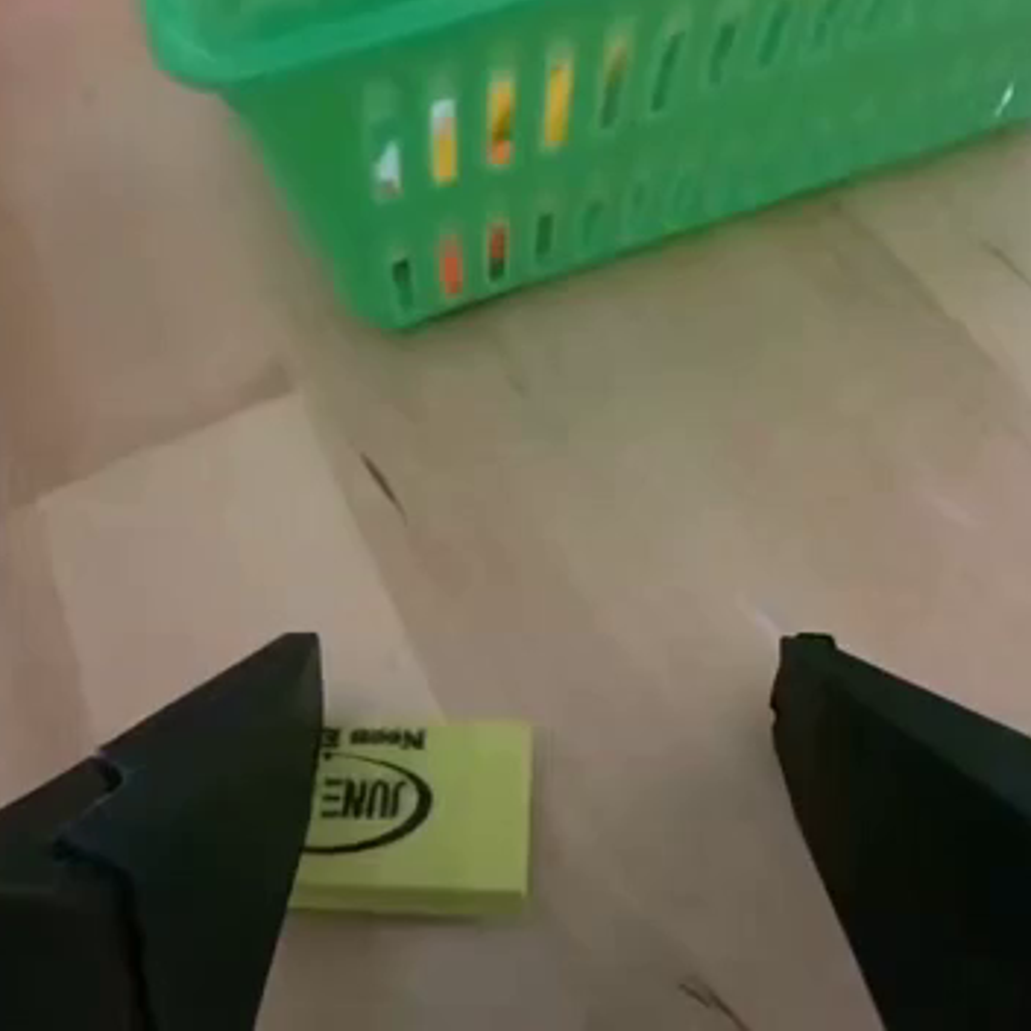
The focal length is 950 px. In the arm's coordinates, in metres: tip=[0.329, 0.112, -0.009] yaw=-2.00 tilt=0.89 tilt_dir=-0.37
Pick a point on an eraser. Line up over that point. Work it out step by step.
Eraser: at (411, 815)
Where the gripper would land: (565, 696)
Gap right in the image ≈ -0.018 m
Gap up in the image ≈ -0.015 m
Image right, in the arm's axes = (cos(yaw), sin(yaw)) = (cos(-2.00), sin(-2.00)) = (-0.416, -0.909)
Image up, in the arm's axes = (-sin(yaw), cos(yaw)) = (0.909, -0.416)
Move = gap right × image right + gap up × image up = -0.018 × (-0.416, -0.909) + (-0.015) × (0.909, -0.416) = (-0.006, 0.023) m
New position = tip + move = (0.329, 0.112) + (-0.006, 0.023) = (0.323, 0.135) m
Length of the move = √((-0.006)² + 0.023²) = 0.024 m
Lined up to begin with (within 0.02 m)? 0.024 ≥ 0.02, so no
